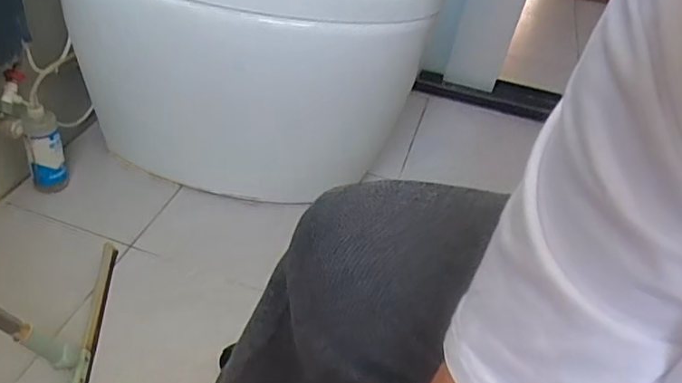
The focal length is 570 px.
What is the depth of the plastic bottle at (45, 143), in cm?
104.0
